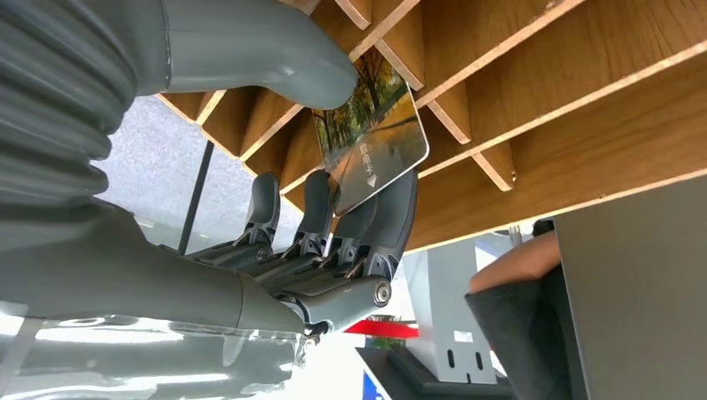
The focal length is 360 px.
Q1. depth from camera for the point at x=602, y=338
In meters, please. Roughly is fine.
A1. Maybe 0.13 m.

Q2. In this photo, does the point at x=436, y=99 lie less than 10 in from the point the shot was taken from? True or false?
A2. true

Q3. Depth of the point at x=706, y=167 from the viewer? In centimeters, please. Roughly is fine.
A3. Roughly 11 cm.

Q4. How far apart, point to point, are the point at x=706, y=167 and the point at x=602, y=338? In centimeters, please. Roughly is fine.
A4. Approximately 7 cm.

